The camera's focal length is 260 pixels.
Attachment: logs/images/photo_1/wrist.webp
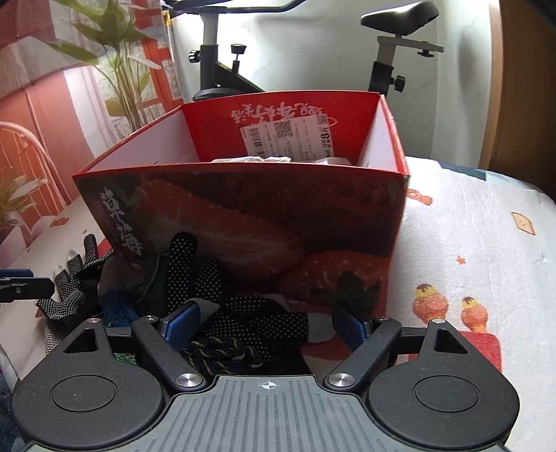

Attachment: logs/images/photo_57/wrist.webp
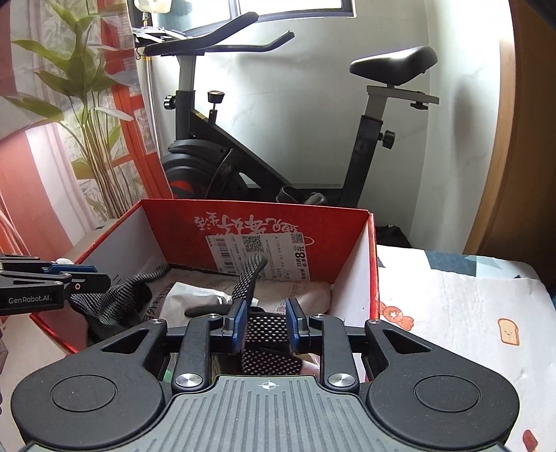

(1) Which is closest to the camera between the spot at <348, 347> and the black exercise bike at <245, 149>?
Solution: That's the spot at <348, 347>.
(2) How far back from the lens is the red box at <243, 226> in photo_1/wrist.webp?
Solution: About 17.8 cm from the camera.
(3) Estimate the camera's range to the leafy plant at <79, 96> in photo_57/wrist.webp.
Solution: It's roughly 43.9 cm from the lens.
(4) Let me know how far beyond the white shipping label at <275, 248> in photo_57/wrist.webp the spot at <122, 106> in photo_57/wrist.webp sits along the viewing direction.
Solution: Depth difference is 26.5 cm.
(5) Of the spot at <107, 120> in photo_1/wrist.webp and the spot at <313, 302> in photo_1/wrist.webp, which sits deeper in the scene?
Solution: The spot at <107, 120> in photo_1/wrist.webp is the farther one.
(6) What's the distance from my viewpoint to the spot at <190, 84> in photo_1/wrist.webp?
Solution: Its depth is about 106.3 cm.
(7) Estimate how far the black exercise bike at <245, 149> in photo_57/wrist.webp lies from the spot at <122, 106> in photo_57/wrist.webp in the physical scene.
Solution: It comes to 41.2 cm.
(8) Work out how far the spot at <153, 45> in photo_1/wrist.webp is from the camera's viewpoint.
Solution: 57.3 cm.
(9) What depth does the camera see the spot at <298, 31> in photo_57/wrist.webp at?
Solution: Approximately 72.2 cm.
